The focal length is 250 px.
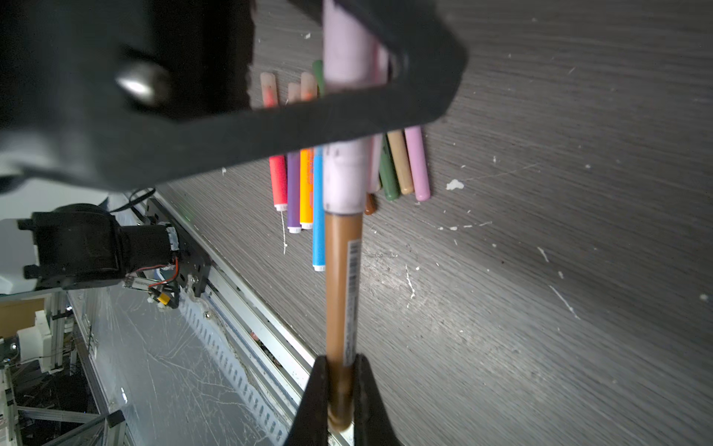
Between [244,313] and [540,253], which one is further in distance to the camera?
[244,313]

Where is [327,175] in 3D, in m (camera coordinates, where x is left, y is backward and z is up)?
(0.004, -0.072, 0.013)

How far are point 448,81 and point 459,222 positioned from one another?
134 mm

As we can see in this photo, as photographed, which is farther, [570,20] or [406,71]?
[570,20]

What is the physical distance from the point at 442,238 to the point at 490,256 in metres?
0.032

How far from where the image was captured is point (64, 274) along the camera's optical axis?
270 mm

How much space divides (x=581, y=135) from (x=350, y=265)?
0.155 m

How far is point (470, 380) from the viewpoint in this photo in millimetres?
174

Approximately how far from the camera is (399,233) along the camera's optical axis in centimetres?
19.8

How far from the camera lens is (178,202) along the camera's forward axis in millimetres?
394

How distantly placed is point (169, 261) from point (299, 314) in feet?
0.789

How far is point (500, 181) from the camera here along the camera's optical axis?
160 millimetres

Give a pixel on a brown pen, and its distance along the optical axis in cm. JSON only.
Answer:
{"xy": [342, 289], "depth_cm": 7.8}

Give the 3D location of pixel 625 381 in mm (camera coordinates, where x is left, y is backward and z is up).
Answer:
(-151, -133, -78)

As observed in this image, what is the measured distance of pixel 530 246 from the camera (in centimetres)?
15.3

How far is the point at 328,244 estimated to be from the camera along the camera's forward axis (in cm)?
7.7

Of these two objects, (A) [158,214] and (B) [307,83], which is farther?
(A) [158,214]

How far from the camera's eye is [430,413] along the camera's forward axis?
19.0 cm
